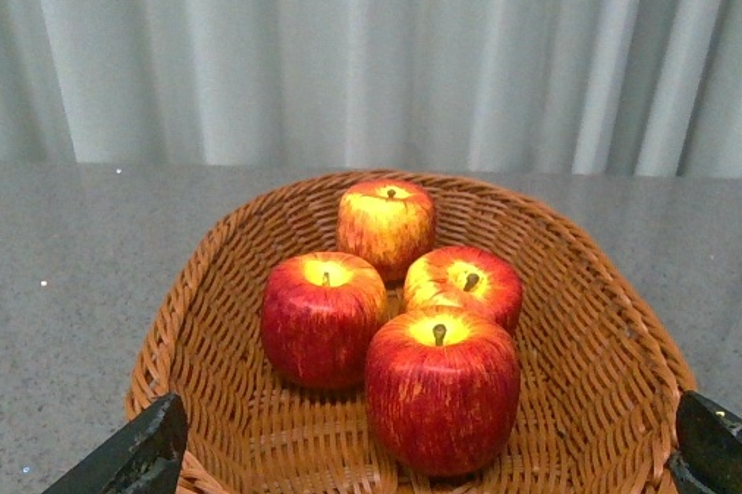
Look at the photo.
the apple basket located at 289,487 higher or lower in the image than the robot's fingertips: Lower
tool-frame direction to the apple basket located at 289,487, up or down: Down
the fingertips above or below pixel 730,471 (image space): Above
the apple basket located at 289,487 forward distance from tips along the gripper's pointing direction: 101 mm
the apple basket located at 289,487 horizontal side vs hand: Left
